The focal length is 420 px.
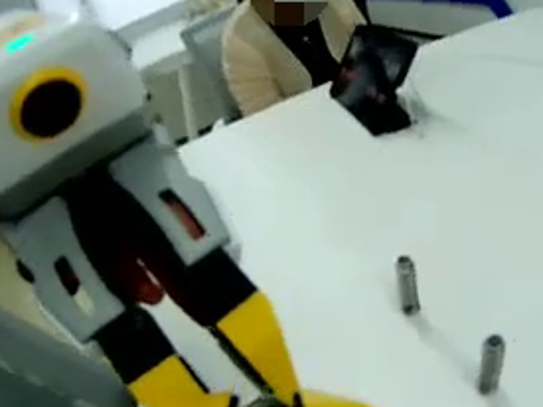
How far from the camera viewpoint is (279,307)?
0.37 metres

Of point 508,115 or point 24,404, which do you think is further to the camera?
point 508,115

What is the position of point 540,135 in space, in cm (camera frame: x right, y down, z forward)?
(34.5, -8.6, 44.7)

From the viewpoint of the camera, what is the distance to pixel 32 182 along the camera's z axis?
0.13 m

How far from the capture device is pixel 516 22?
83.2 cm

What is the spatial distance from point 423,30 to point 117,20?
10.111ft

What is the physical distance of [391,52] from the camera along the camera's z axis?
559 millimetres

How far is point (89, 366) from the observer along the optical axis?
325mm

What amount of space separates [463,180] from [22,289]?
2.42 meters

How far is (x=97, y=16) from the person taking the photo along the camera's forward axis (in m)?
3.83

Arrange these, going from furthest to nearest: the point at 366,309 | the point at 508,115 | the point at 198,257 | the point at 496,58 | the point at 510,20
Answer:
the point at 510,20, the point at 496,58, the point at 508,115, the point at 366,309, the point at 198,257

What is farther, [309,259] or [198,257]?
[309,259]

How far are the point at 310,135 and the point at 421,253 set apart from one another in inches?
12.72

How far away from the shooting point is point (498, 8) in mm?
2245

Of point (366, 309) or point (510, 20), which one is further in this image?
point (510, 20)

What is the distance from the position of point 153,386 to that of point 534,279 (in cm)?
31.2

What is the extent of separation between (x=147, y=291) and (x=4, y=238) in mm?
65

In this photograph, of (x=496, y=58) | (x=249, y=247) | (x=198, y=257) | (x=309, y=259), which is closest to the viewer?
(x=198, y=257)

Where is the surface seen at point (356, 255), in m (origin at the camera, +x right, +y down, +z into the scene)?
(0.083, 0.051, 0.397)

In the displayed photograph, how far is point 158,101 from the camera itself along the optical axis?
258.9cm

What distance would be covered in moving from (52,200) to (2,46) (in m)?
0.07

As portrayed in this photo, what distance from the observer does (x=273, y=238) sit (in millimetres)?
460

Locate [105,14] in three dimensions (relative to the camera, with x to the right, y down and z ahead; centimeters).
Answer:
(-176.7, -201.2, 385.3)
